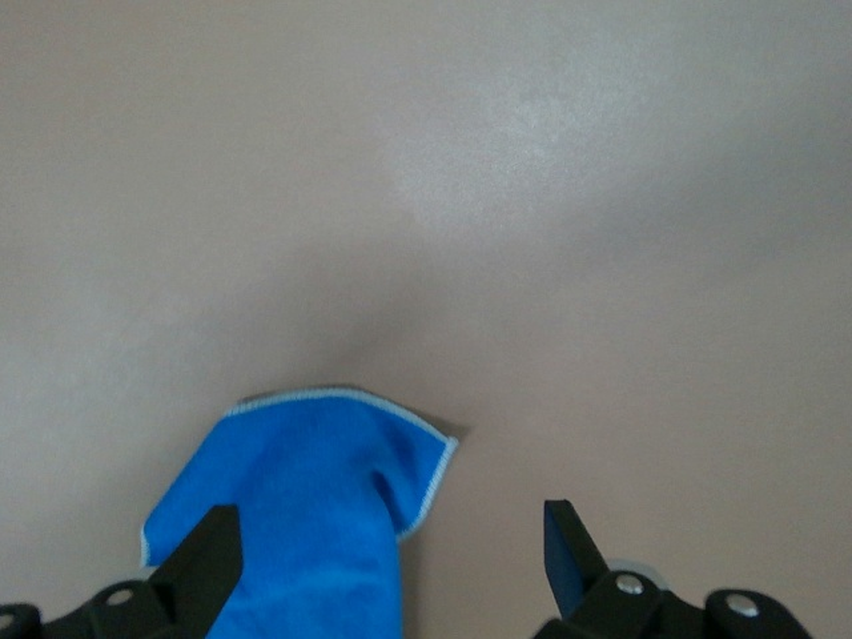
pixel of the cloth ... (x=300, y=514)
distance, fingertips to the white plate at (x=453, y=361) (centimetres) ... can't see any white plate
